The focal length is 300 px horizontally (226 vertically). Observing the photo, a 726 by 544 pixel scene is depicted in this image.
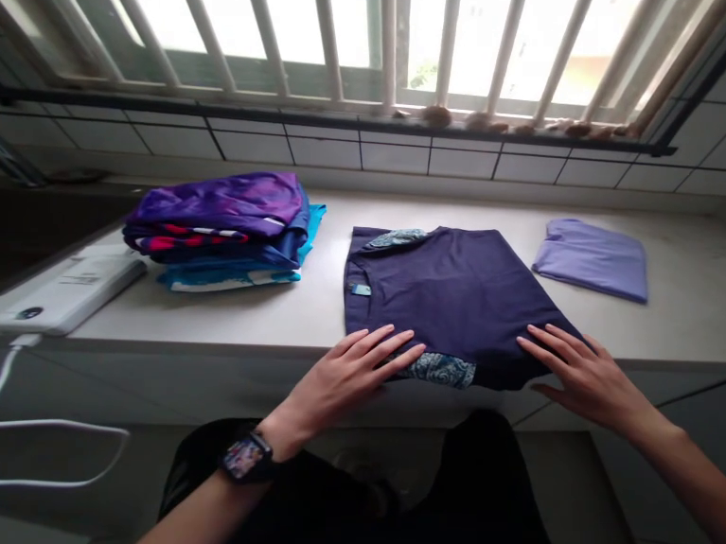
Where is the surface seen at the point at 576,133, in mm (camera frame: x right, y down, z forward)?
(419, -366, 515)

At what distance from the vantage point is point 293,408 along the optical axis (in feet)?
1.037

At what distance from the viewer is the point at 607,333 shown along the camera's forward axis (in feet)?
1.156

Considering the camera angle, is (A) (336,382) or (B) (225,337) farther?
(B) (225,337)

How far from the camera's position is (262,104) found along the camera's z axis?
24.69 inches

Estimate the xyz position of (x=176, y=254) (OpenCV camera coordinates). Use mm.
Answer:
(-221, -28, 430)

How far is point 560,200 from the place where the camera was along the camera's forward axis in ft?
2.194

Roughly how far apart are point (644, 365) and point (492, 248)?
31.4 cm

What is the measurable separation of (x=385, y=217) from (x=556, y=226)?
370 mm

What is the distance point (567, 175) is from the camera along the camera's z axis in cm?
59.2

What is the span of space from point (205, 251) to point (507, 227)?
1.716 feet

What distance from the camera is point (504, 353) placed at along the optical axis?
329 millimetres

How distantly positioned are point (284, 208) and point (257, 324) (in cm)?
20.7

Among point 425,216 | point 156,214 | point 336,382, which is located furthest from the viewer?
point 425,216

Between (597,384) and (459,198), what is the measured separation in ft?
2.067

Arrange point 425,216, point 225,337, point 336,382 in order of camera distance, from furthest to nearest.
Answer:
point 425,216
point 225,337
point 336,382

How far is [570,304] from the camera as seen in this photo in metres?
0.388

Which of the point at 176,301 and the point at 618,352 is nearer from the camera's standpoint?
the point at 618,352

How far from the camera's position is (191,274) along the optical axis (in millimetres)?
449

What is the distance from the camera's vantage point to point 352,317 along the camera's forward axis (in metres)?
0.396

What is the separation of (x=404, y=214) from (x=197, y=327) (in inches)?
19.21

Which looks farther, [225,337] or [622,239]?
[622,239]

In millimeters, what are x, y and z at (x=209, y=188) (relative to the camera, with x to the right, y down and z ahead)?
(-215, -162, 500)
